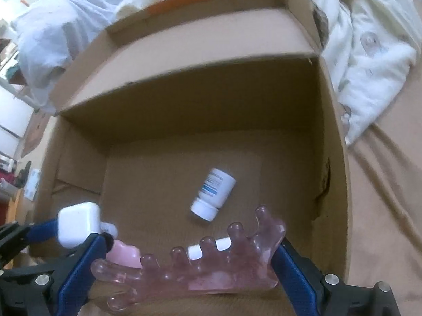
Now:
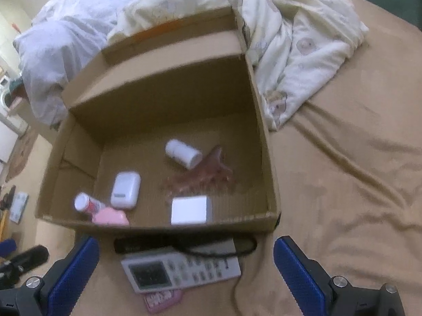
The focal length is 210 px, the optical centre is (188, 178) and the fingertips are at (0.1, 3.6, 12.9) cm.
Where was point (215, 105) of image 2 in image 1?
[259, 118]
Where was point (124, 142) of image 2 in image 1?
[136, 150]
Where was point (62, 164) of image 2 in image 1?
[56, 187]
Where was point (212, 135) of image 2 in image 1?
[252, 160]
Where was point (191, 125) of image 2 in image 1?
[224, 137]
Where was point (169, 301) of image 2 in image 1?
out of view
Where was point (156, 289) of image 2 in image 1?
out of view
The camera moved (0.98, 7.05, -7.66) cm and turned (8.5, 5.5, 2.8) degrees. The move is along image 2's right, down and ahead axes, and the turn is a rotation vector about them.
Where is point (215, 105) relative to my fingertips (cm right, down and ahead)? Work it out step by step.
Same point in image 1: (259, 118)
Lens distortion: small
Corrected for the turn = (259, 118) rotated by (-8.5, -5.5, -2.8) degrees = (233, 149)
Shift in y = 149 − 105 = 44 px
Pixels from centre = 149 − 178 = -29 px
Depth = (focal length × move down − pixels from centre × move ahead) ÷ shift = (210 × 7.05 − (-29) × (-7.66)) ÷ 44 = (1480.5 − 222.14) ÷ 44 = 1258.36 ÷ 44 = 28.6 cm
Right of the camera ≈ 3.9 cm
Down from the camera ≈ -10.4 cm
From the fingertips = (right, down, depth) − fingertips = (3.9, -10.4, 28.6) − (0.1, 3.6, 12.9) = (3.8, -14.0, 15.7) cm
Would closing now pinch that exact spot? no
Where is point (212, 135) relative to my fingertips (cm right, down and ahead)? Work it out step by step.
Same point in image 1: (252, 160)
Lens distortion: small
Corrected for the turn = (252, 160) rotated by (-8.5, -5.5, -2.8) degrees = (230, 189)
Shift in y = 189 − 135 = 54 px
Pixels from centre = 189 − 178 = 11 px
Depth = (focal length × move down − pixels from centre × move ahead) ÷ shift = (210 × 7.05 − 11 × (-7.66)) ÷ 54 = (1480.5 − (-84.26)) ÷ 54 = 1564.76 ÷ 54 = 29.0 cm
Right of the camera = (x − centre x) × depth ÷ focal length = (212 − 188) × 29.0 ÷ 210 = 3.3 cm
Down from the camera = (y − centre y) × depth ÷ focal length = (135 − 178) × 29.0 ÷ 210 = -5.9 cm
From the fingertips = (right, down, depth) − fingertips = (3.3, -5.9, 29.0) − (0.1, 3.6, 12.9) = (3.2, -9.5, 16.1) cm
Would closing now pinch that exact spot? no
